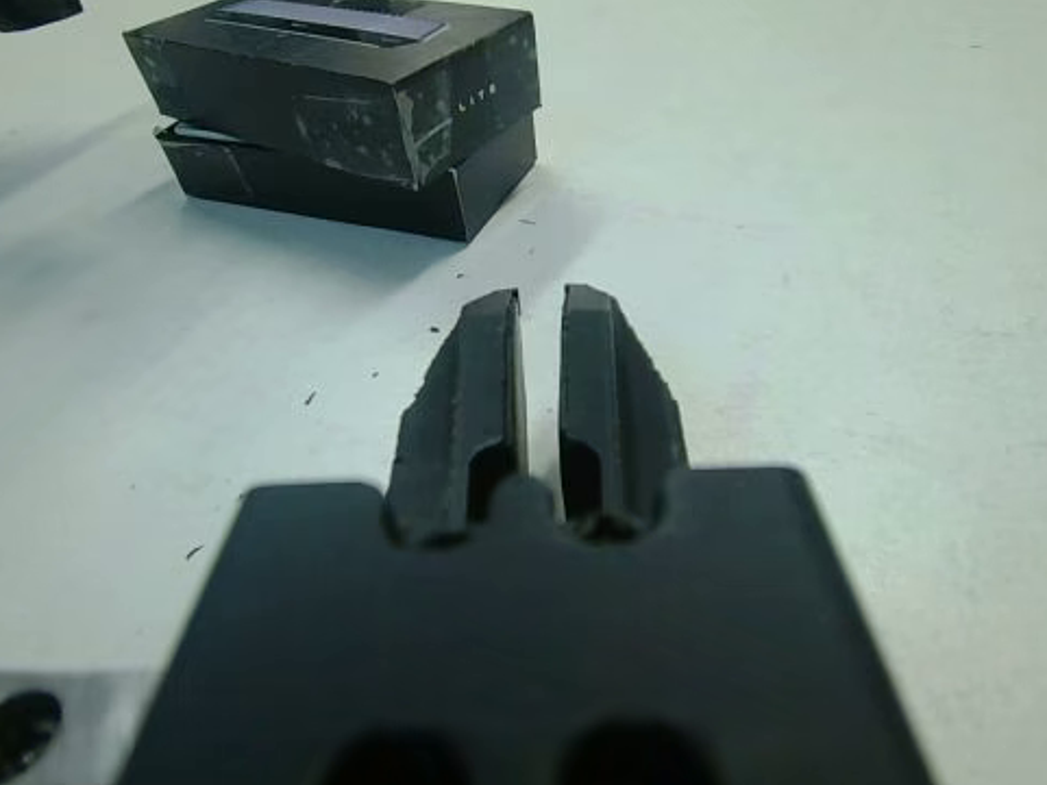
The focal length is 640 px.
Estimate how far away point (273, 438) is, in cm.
13.2
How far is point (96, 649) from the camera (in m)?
0.102
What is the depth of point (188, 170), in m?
0.203
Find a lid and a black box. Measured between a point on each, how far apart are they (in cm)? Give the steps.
Lid: pixel (338, 64), depth ≈ 15.7 cm
Black box: pixel (371, 188), depth ≈ 18.0 cm
Gap in the image plane ≈ 2.5 cm
Depth gap = 18.0 - 15.7 = 2.3 cm
Distance = sqrt(gap in the image plane^2 + depth gap^2) = sqrt(2.5^2 + 2.3^2) = 3.4 cm
